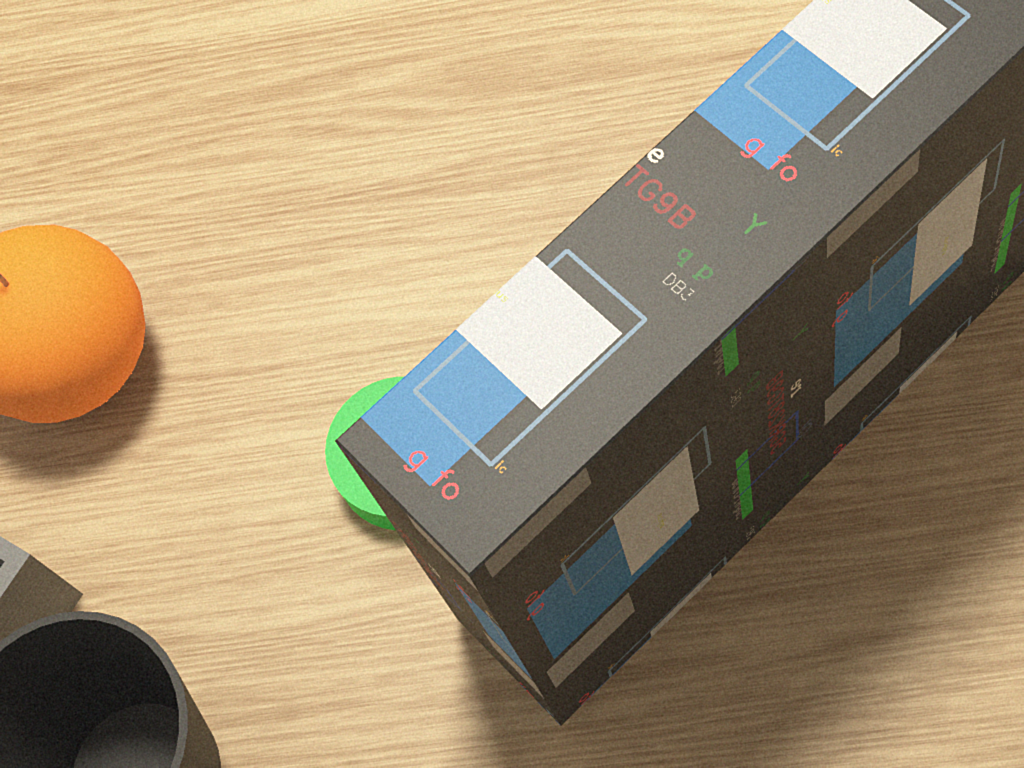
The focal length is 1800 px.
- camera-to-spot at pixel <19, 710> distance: 0.68 m
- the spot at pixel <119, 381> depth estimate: 0.75 m
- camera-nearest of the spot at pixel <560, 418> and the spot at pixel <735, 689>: The spot at pixel <560, 418>
